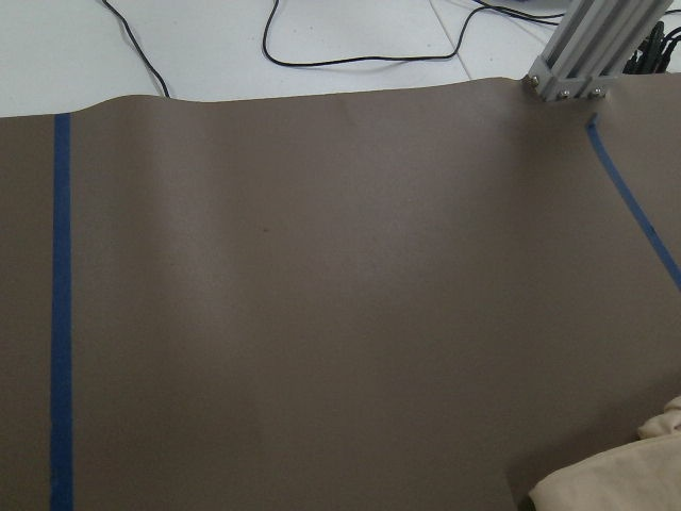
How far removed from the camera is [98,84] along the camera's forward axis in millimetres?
496

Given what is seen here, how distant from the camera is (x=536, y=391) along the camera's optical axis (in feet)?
0.955

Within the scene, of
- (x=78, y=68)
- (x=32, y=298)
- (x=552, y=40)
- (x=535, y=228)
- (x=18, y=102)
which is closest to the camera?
(x=32, y=298)

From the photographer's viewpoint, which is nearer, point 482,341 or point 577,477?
point 577,477

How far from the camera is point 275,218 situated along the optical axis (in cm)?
32.3

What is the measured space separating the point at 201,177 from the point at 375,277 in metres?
0.134

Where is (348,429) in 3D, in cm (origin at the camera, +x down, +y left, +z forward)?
(9.1, -0.4, 26.4)

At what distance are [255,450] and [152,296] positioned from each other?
10.5 cm

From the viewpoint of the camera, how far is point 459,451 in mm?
267

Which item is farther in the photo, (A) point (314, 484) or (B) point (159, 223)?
(B) point (159, 223)

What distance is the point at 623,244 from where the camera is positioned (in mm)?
355

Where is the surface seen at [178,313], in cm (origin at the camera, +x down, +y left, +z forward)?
(3.1, 9.3, 28.2)

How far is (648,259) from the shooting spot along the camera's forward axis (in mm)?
352

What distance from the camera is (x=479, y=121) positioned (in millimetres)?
396

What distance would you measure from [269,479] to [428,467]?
0.271ft

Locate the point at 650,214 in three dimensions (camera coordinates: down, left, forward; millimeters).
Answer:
(-33, -235, 374)

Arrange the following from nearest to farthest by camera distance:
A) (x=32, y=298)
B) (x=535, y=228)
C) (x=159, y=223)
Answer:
(x=32, y=298)
(x=159, y=223)
(x=535, y=228)

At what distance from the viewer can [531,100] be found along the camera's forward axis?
0.416 m

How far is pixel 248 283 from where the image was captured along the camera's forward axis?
11.72 inches

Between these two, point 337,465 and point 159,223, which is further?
point 159,223

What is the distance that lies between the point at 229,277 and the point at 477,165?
0.203m

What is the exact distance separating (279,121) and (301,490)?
0.248m

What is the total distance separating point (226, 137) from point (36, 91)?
263 millimetres
